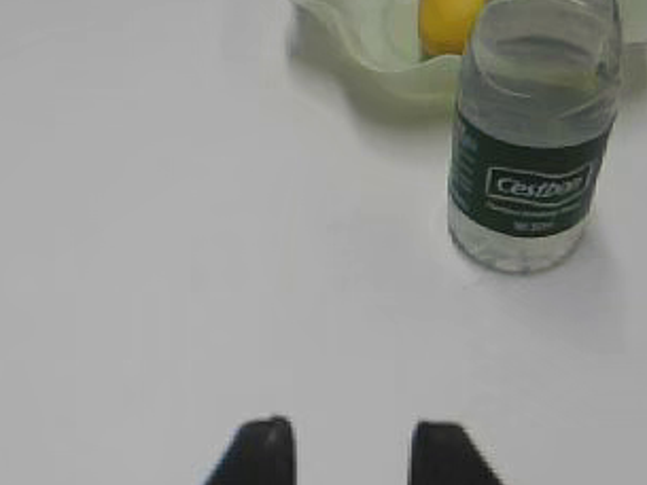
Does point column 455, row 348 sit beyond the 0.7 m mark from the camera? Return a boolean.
False
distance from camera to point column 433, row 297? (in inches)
17.8 in
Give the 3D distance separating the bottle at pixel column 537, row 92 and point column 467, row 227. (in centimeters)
8.2 cm
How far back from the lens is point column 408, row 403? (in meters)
0.417 m
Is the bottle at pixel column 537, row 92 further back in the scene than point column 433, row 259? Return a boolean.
False
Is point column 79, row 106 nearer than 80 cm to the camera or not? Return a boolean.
True
